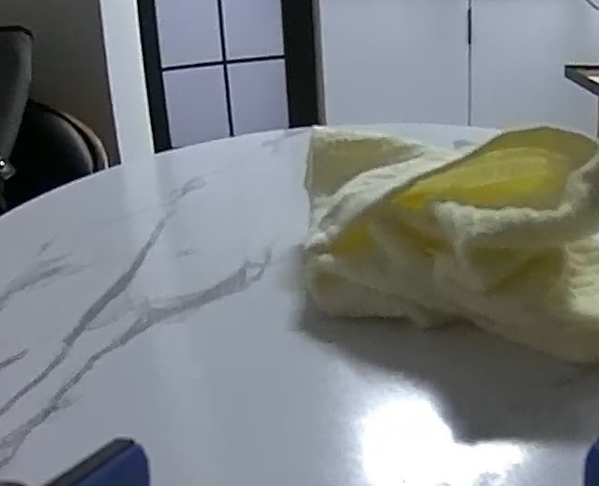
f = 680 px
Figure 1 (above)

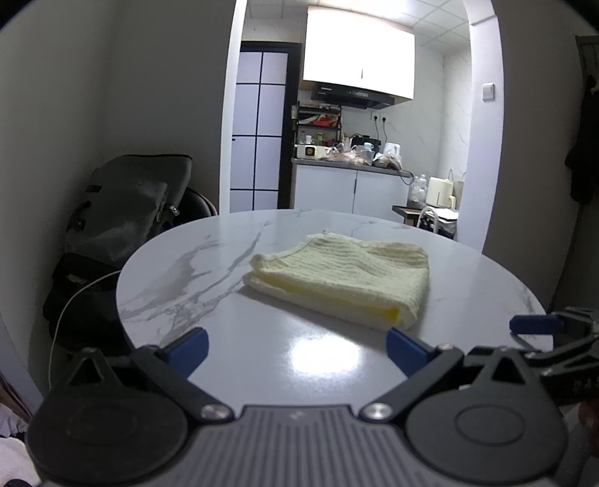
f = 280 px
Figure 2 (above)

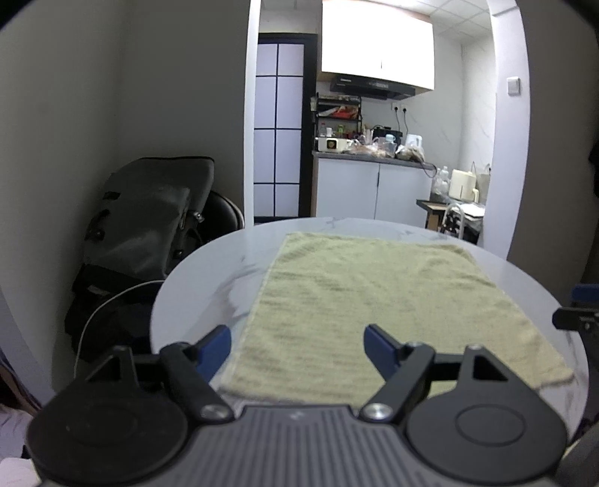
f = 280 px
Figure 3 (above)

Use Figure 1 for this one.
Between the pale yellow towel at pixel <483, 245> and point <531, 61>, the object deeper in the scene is point <531, 61>.
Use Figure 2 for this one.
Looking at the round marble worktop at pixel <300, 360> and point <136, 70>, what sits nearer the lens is the round marble worktop at pixel <300, 360>.
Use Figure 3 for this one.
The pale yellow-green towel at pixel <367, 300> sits 11.7 inches from the camera.
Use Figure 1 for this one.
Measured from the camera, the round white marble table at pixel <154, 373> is 11.1 inches away.
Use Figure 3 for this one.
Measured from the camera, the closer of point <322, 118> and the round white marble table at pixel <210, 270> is the round white marble table at pixel <210, 270>.
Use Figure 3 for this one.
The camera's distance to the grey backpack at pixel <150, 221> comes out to 25.6 inches.
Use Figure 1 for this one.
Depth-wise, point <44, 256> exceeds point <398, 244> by 4.5 inches.
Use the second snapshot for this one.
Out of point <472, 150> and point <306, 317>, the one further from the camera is point <472, 150>.
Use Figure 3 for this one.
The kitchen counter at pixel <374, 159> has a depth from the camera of 77.6 inches.
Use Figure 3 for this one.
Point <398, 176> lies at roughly 80.1 inches from the camera.
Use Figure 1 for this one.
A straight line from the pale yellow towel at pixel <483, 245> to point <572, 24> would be 83.3 inches long.
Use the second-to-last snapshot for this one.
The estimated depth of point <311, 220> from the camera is 21.2 inches.
